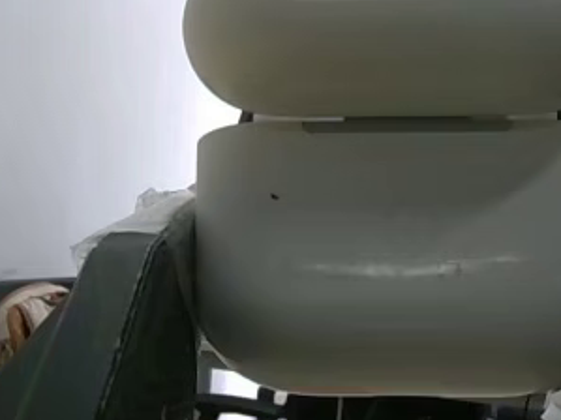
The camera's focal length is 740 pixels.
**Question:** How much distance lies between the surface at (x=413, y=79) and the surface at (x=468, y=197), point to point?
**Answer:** Approximately 1.6cm.

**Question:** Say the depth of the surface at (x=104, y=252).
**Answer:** Approximately 8.3cm.

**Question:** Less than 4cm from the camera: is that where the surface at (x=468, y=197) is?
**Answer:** Nope.

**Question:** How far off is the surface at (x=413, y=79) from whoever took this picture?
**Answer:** Approximately 8.3cm.

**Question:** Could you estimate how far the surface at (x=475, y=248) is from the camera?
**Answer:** Approximately 8.6cm.

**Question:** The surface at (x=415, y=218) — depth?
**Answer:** Approximately 8.8cm.

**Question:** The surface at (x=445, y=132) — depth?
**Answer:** Approximately 8.9cm.

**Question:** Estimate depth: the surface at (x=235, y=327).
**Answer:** Approximately 9.1cm.

